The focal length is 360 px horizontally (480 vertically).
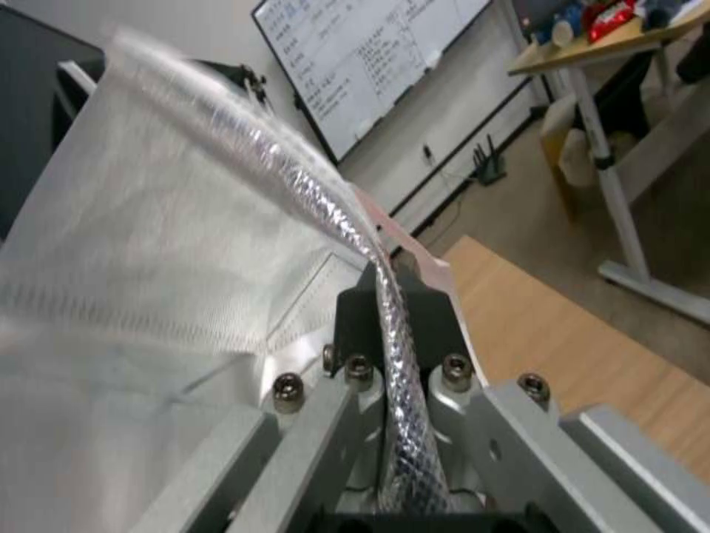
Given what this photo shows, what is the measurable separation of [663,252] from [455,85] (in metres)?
1.778

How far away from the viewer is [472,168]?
291.5 cm

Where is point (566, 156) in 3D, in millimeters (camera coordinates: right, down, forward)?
(899, -354, 1519)

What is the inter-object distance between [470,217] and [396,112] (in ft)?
2.672

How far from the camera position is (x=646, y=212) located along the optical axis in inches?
60.75

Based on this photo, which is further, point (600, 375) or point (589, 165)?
point (589, 165)

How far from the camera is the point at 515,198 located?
2.332 metres

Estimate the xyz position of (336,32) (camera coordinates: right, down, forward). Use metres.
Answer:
(-0.119, -1.121, 2.273)

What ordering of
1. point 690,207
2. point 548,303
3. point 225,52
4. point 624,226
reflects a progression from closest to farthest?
point 548,303 < point 624,226 < point 690,207 < point 225,52

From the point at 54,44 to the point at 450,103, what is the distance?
7.948ft

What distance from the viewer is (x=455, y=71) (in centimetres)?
273.8

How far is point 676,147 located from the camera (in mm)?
1195

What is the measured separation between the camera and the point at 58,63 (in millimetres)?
1037

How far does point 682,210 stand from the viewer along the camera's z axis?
56.12 inches

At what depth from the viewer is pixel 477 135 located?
283.6cm

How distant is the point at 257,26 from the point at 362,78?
0.701m

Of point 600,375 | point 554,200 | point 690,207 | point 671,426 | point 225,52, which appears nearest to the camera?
point 671,426

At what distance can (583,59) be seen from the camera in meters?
0.975

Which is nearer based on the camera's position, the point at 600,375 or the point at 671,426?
the point at 671,426

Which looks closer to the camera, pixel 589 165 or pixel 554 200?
pixel 589 165

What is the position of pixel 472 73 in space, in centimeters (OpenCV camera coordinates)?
(91.2, -112.6, 277.0)

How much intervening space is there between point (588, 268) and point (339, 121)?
5.170ft

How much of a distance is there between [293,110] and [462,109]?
1.315 m
